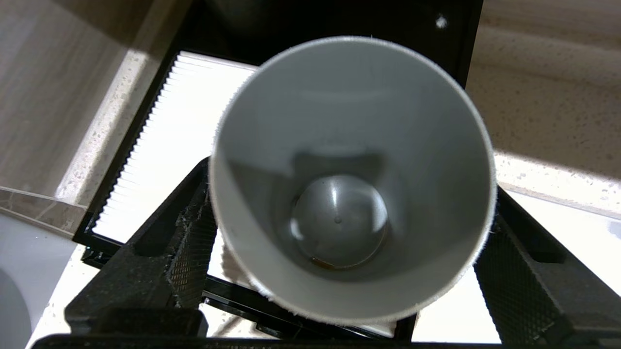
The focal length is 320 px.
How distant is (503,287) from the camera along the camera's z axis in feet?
0.211

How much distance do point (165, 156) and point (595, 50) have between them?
0.327m

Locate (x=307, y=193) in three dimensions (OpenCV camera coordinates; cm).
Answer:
(-0.1, 0.6, 12.2)

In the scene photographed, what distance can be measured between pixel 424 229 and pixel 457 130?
0.030m

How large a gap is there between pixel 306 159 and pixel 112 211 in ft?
0.524

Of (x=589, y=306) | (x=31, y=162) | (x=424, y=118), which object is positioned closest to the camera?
(x=589, y=306)

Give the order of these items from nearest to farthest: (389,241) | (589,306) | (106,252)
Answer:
(589,306) < (389,241) < (106,252)

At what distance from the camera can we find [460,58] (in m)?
0.216

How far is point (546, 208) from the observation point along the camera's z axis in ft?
0.869

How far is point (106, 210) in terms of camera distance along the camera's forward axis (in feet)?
0.668

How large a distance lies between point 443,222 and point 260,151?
0.157 ft

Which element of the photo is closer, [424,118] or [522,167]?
[424,118]

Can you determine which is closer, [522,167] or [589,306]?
[589,306]

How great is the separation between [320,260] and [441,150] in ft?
0.197

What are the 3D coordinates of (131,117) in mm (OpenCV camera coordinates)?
(-148, -51, 261)

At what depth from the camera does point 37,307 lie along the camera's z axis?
0.508 meters

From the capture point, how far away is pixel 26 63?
0.654 ft

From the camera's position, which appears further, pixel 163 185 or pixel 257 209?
pixel 163 185

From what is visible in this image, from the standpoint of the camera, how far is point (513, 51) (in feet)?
0.849

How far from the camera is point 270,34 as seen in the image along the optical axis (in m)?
0.228

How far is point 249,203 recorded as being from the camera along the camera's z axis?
0.076 meters

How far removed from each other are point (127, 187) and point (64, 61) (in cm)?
10.5

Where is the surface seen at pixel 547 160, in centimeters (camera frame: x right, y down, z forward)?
(19.7, -1.4, 25.6)
